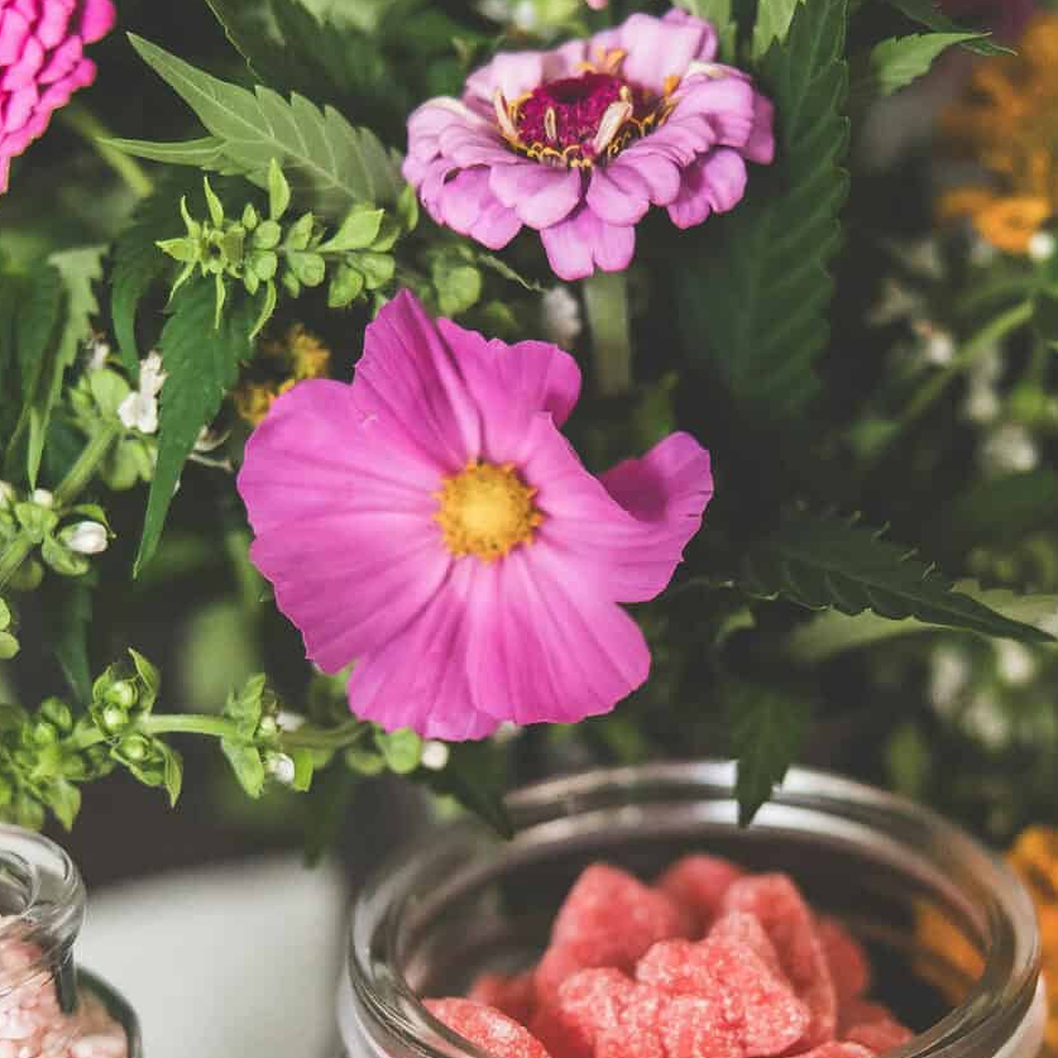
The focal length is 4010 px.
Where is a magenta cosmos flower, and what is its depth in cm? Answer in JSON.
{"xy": [462, 530], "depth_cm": 45.6}
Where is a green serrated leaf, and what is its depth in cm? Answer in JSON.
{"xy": [785, 212], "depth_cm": 47.7}
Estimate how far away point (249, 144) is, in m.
0.46
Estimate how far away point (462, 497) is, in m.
0.46
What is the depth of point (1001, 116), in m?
0.55
